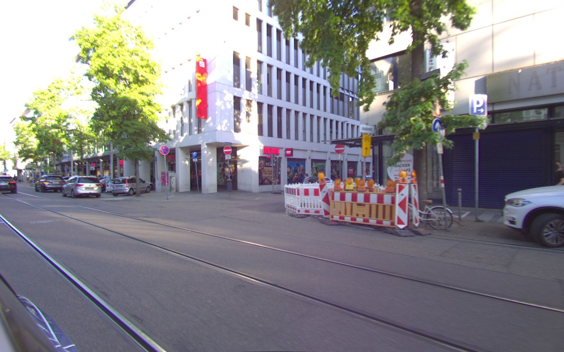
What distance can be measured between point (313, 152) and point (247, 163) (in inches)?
359

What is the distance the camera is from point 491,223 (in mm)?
8148

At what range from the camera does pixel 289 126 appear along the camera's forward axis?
28202 millimetres

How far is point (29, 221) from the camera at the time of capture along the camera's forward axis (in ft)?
32.8

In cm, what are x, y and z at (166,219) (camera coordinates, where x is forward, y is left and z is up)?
(994, 377, -147)

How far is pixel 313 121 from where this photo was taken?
30830mm

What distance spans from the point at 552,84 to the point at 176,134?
935 inches

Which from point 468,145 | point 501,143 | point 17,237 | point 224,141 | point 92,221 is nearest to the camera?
point 17,237

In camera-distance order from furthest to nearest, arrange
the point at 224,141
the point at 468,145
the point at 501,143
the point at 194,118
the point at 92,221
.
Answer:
1. the point at 194,118
2. the point at 224,141
3. the point at 468,145
4. the point at 501,143
5. the point at 92,221

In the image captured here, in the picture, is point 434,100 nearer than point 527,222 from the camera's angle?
No

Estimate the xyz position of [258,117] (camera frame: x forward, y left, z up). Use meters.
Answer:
(25.22, 1.67, 4.78)

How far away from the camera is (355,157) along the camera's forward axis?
37474 millimetres

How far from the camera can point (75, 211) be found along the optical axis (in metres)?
12.8

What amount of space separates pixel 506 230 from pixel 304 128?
23655 mm

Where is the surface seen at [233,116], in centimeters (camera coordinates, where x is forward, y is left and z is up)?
(2314, 344, 449)

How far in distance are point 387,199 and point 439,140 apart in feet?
6.25

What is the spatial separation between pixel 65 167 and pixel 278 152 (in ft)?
157

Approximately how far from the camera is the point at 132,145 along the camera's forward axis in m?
22.0

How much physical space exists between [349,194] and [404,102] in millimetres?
2879

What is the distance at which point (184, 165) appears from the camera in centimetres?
2564

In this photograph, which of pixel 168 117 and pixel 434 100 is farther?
pixel 168 117

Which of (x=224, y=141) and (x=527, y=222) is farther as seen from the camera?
(x=224, y=141)

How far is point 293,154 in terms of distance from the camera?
28288mm
